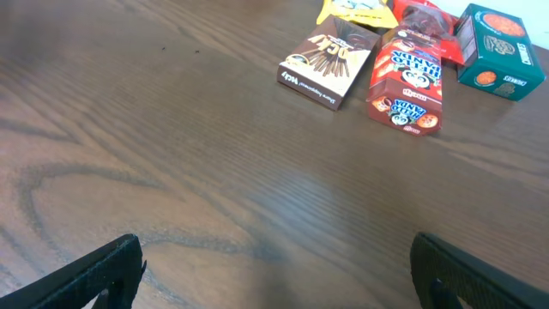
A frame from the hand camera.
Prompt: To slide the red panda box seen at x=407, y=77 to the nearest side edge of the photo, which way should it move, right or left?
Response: Right.

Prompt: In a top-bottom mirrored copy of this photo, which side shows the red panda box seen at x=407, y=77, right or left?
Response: Right.

